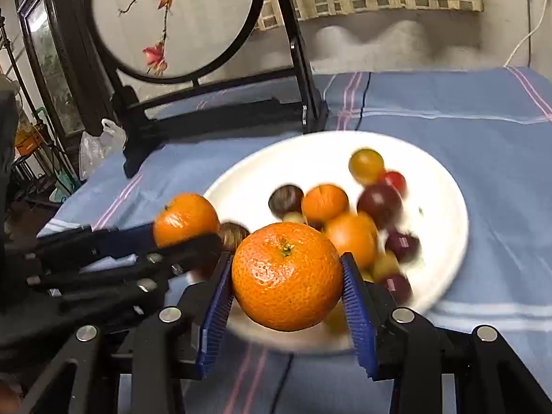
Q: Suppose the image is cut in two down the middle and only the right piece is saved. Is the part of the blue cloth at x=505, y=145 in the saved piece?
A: yes
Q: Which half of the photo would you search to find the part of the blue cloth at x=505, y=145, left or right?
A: right
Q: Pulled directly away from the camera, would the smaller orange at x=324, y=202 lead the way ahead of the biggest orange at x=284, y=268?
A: yes
